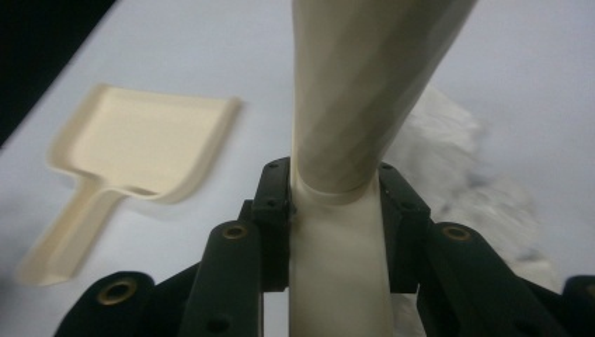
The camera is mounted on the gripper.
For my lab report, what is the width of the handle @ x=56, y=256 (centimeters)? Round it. Approx. 3 cm
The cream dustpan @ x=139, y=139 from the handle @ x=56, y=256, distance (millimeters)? Approx. 109 mm
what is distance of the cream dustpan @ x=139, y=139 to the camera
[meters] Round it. Approx. 0.27 m
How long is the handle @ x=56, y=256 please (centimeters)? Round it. Approx. 8 cm
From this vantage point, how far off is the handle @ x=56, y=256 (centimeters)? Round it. Approx. 21 cm
